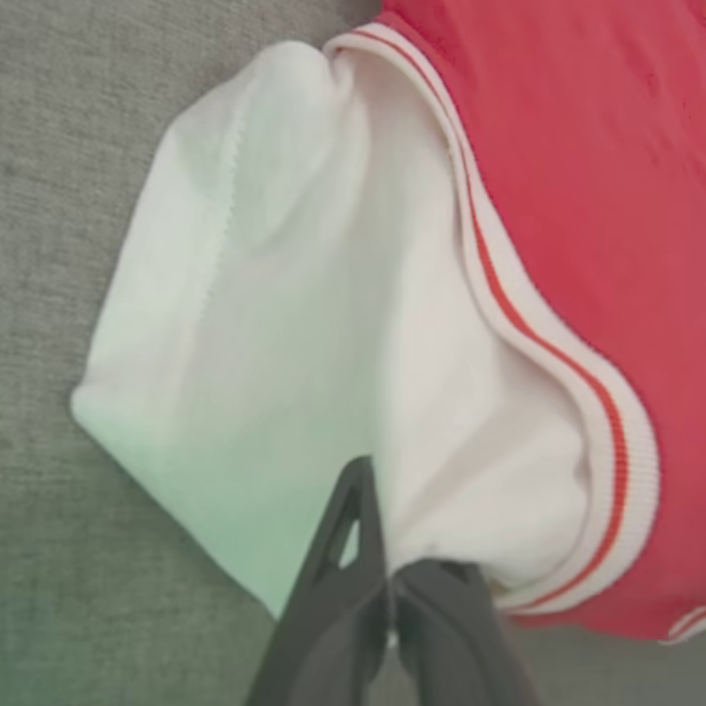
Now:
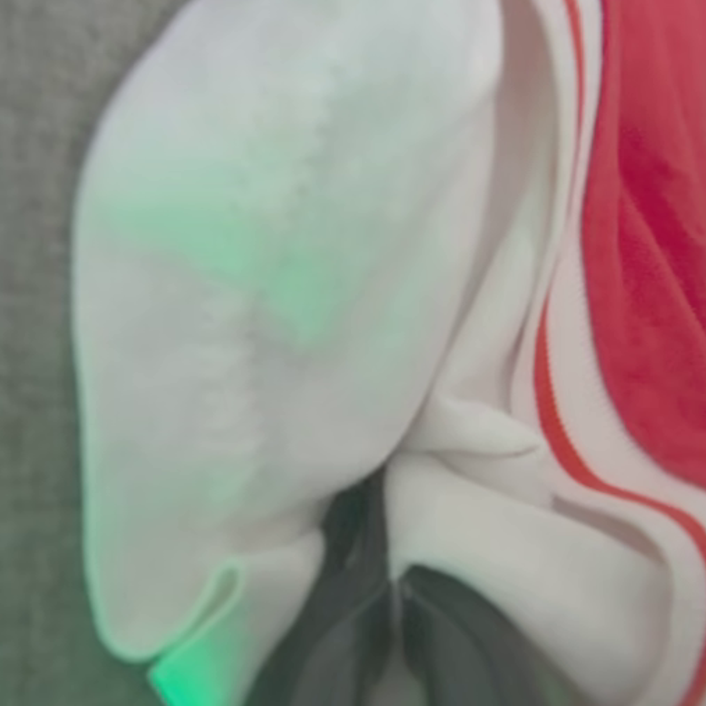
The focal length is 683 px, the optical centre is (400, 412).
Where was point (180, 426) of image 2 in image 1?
[178, 284]
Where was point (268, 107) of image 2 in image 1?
[227, 151]
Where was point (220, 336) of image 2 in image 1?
[199, 247]
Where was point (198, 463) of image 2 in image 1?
[185, 302]
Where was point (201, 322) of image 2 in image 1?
[191, 240]
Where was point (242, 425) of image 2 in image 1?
[207, 289]
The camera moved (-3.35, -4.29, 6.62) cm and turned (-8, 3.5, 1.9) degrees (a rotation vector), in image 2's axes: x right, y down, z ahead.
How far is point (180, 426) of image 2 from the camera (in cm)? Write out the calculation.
Same point in image 1: (178, 284)
Lens distortion: small
With the camera's turn undone = (178, 284) rotated by (8, -3.5, -1.9) degrees = (116, 186)
Disparity in y = 186 − 426 = -240 px
Pixels from centre = 186 − 412 = -226 px
Depth = (focal length × move down − pixels from centre × move ahead) / disparity = (683 × (-4.29) − (-226) × 6.62) / (-240) = (-2930.07 − (-1496.12)) / (-240) = -1433.95 / (-240) = 6.0 cm
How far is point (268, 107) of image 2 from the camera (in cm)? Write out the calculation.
Same point in image 1: (227, 151)
Lens distortion: small
With the camera's turn undone = (227, 151) rotated by (8, -3.5, -1.9) degrees = (157, 36)
Disparity in x = 157 − 268 = -111 px
Pixels from centre = 157 − 400 = -243 px
Depth = (focal length × move right − pixels from centre × move ahead) / disparity = (683 × (-3.35) − (-243) × 6.62) / (-111) = (-2288.05 − (-1608.66)) / (-111) = -679.39 / (-111) = 6.1 cm
